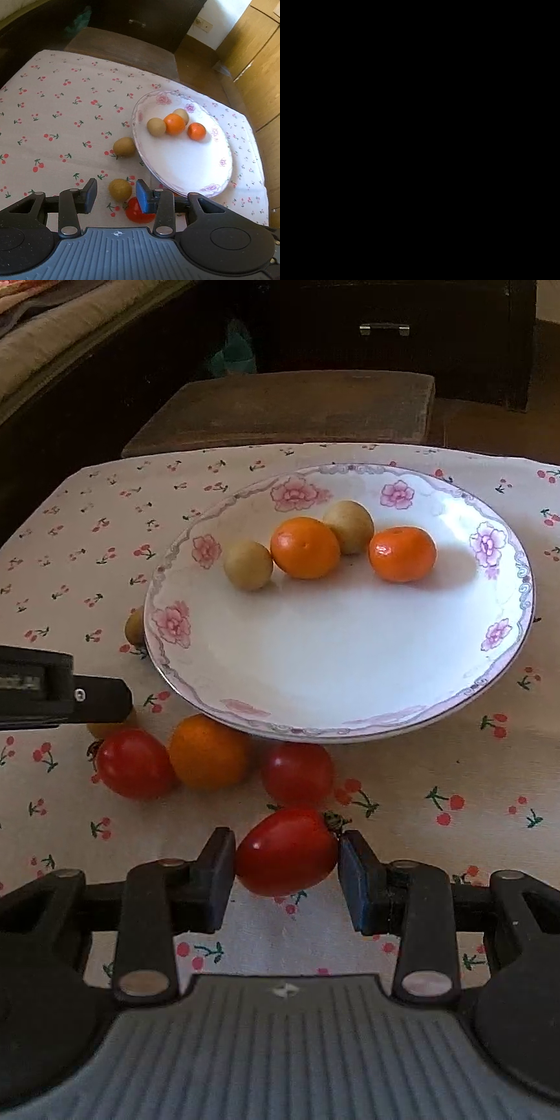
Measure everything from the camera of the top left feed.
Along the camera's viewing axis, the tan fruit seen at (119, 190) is 17 cm out.
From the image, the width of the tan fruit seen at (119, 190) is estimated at 3 cm.
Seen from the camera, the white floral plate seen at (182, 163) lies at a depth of 22 cm.
